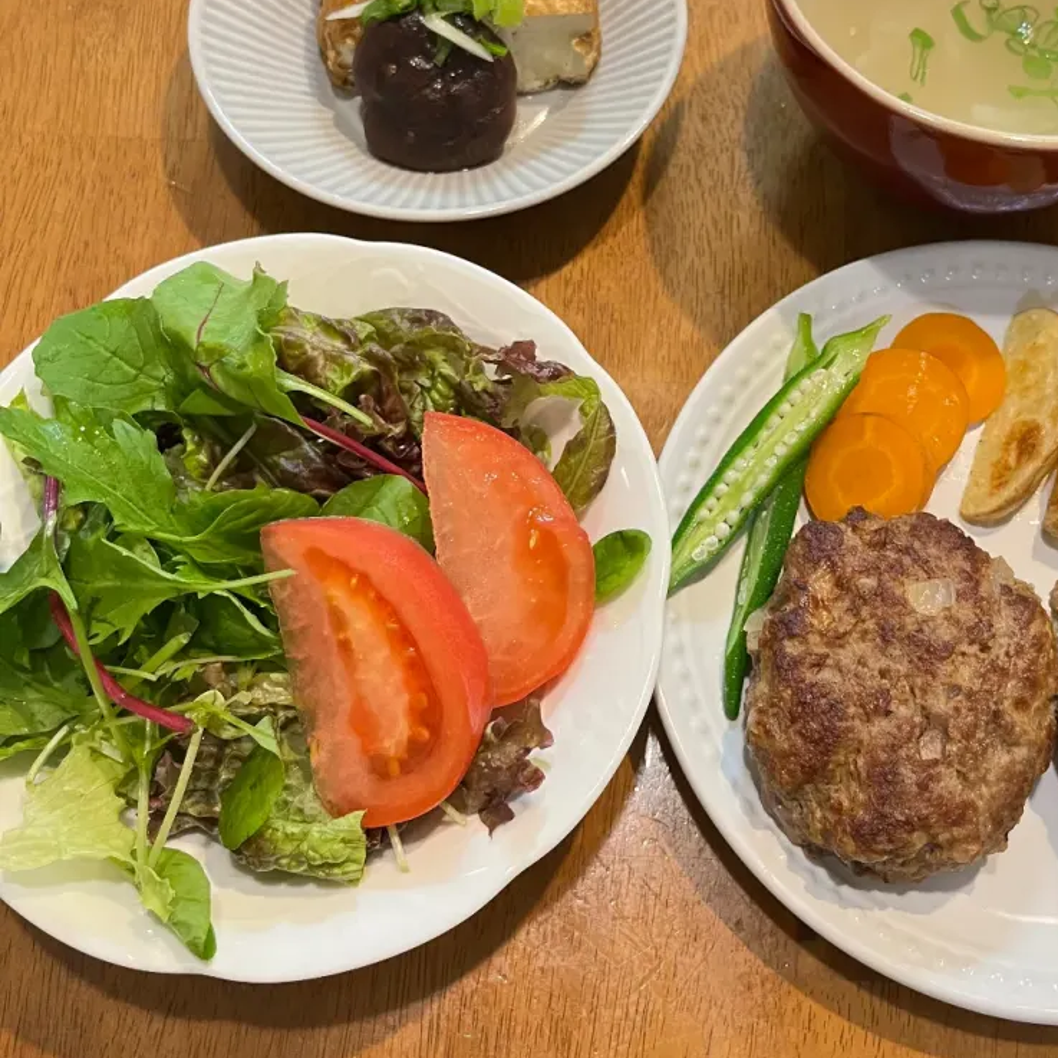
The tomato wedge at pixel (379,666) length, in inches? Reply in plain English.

Looks like 2.4 in.

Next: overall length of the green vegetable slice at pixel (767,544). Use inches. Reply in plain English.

around 3.8 in

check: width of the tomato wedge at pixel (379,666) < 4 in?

Yes.

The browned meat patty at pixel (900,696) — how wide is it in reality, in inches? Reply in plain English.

2.6 in or so.

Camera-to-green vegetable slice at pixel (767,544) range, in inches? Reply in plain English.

That's 15.2 in.

